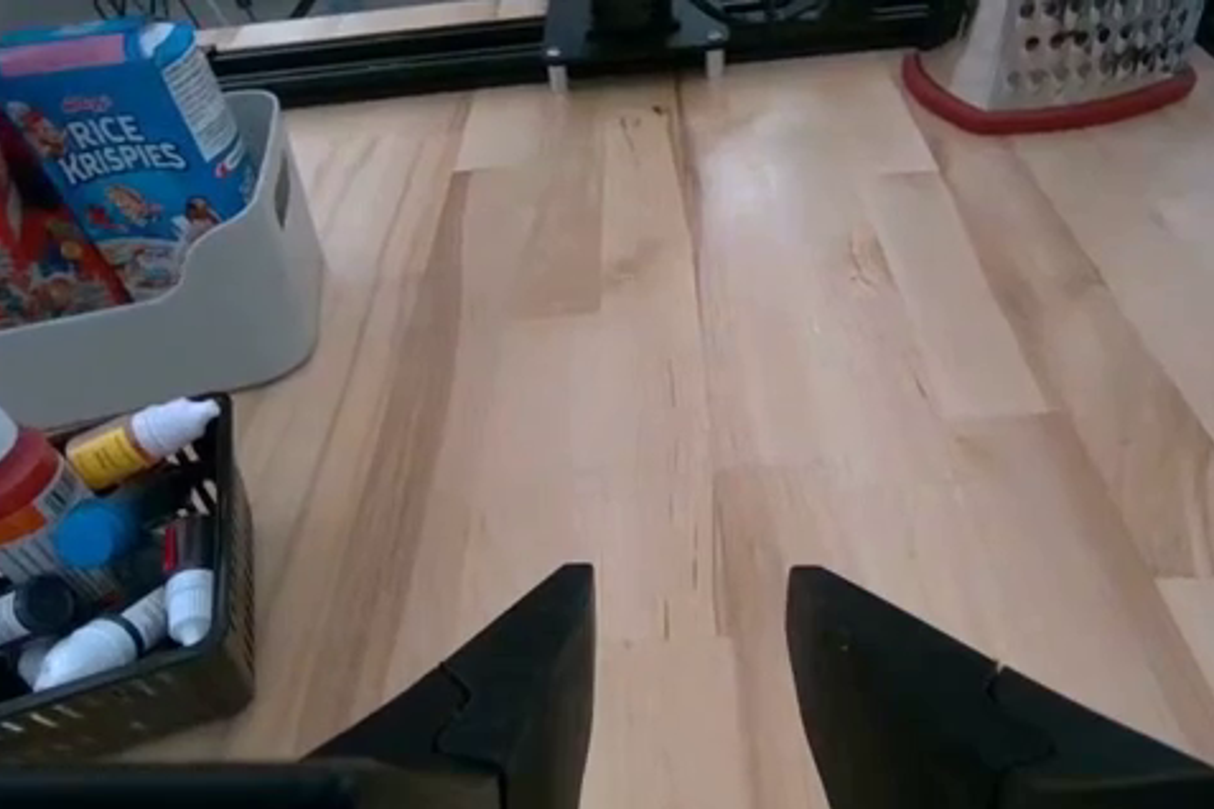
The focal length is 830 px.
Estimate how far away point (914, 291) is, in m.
0.381
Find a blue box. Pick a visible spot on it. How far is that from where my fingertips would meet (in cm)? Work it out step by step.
Where the fingertips would meet: pixel (696, 609), depth: about 11.0 cm
Blue box: pixel (118, 123), depth: about 33.7 cm
Ahead = object depth - fingertip depth = 33.7 - 11.0 = 22.7 cm
Right of the fingertips: about -21.7 cm
Down from the fingertips: about -16.0 cm
Total distance = sqrt(ahead^2 + right^2 + down^2) = sqrt(22.7^2 + (-21.7)^2 + (-16.0)^2) = 35.2 cm
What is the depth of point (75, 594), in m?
0.250
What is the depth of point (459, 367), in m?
0.374
